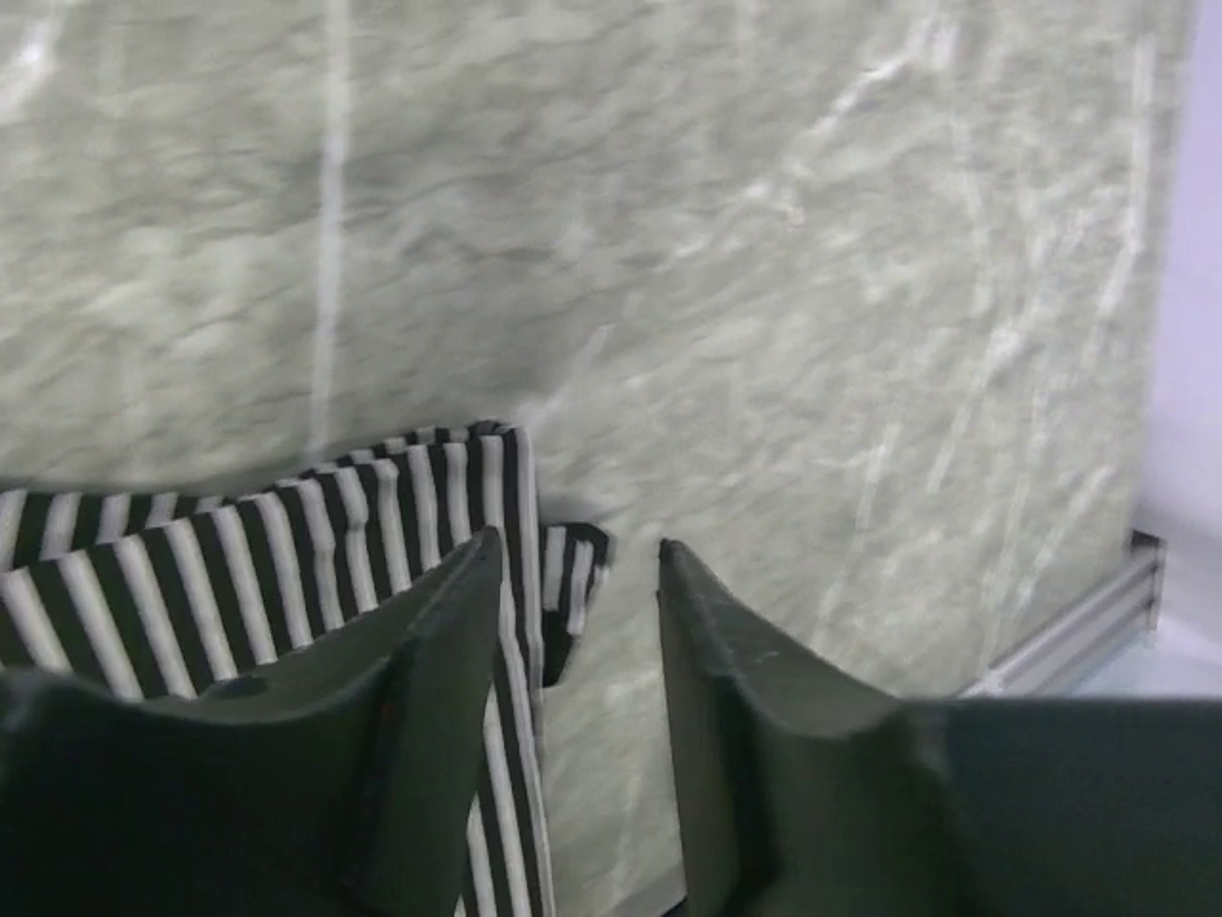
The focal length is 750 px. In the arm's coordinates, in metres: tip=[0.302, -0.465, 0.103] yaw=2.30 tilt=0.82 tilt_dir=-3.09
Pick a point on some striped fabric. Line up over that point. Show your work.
Striped fabric: pixel (146, 593)
Going straight down, the gripper lands at: (463, 478)
Offset right in the picture ≈ -0.075 m
Offset up in the picture ≈ -0.013 m
Picture right, in the arm's axes = (cos(yaw), sin(yaw)) = (cos(2.30), sin(2.30)) = (-0.666, 0.746)
Picture up, in the arm's axes = (-sin(yaw), cos(yaw)) = (-0.746, -0.666)
Move = offset right * picture right + offset up * picture up = -0.075 * (-0.666, 0.746) + (-0.013) * (-0.746, -0.666) = (0.060, -0.047) m
New position = tip + move = (0.302, -0.465) + (0.060, -0.047) = (0.362, -0.512) m
Distance to move = sqrt(0.060^2 + (-0.047)^2) = 0.076 m
Lined up already (within 0.02 m)? 0.076 >= 0.02, so no
